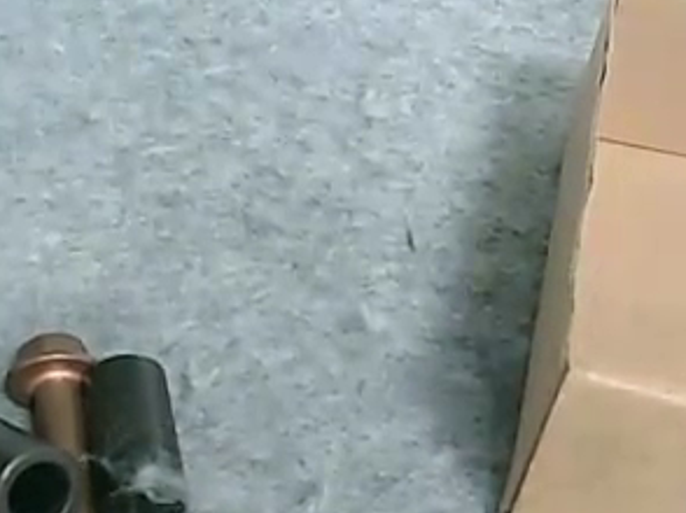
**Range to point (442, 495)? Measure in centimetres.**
About 22.9 centimeters.

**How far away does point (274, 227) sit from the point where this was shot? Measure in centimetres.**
Roughly 28.7 centimeters.

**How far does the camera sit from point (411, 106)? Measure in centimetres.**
About 33.3 centimeters from the camera.

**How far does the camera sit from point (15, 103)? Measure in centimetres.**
It's 31.4 centimeters away.

